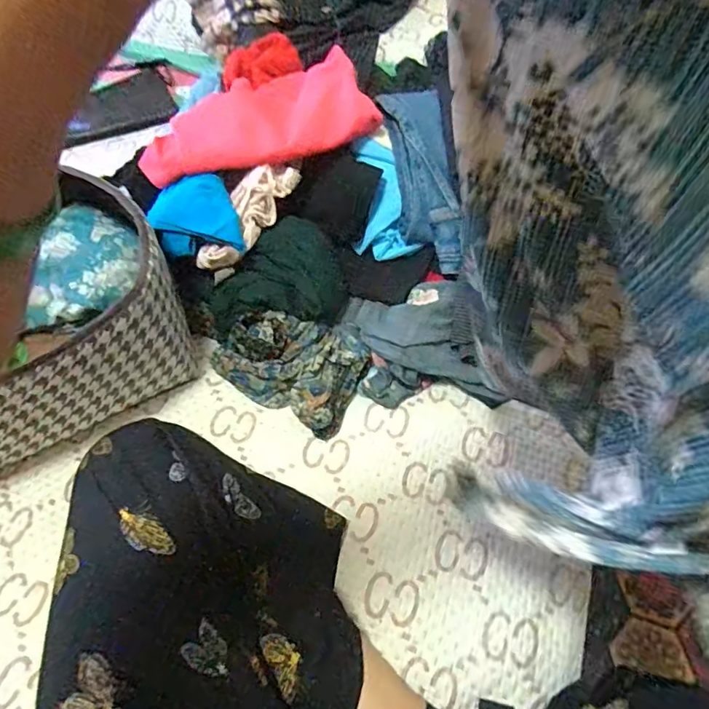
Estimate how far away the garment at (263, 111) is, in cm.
71.0
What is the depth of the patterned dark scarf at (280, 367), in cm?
66.7
